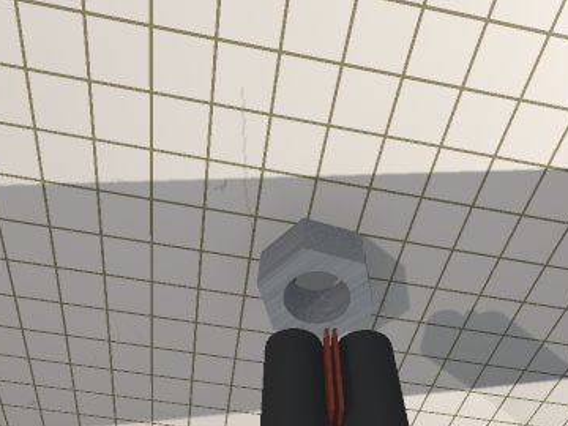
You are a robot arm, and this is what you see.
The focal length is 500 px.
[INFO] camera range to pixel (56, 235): 16.2 centimeters.
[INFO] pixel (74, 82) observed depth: 13.9 centimeters.
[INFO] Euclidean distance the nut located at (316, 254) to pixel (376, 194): 2.6 centimeters.
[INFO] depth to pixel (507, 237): 15.5 centimeters.
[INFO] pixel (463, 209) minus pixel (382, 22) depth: 2.3 centimeters.
